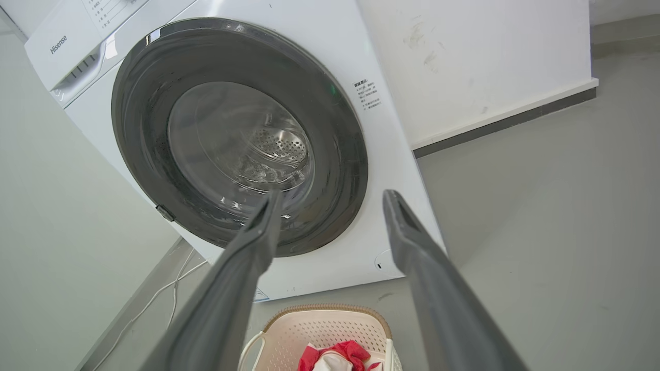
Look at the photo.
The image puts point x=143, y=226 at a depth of 1.28 m.
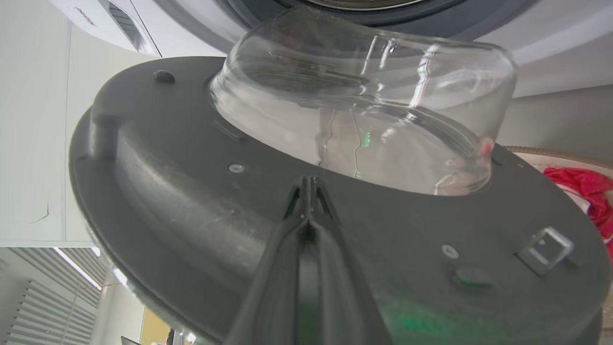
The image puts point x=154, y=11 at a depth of 0.31 m.
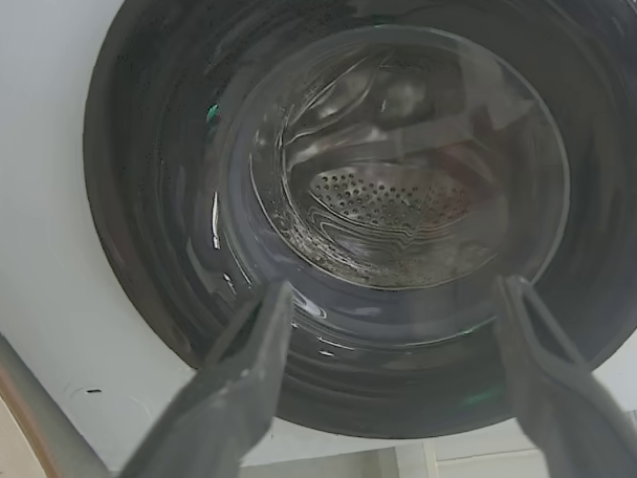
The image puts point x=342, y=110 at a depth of 0.48 m.
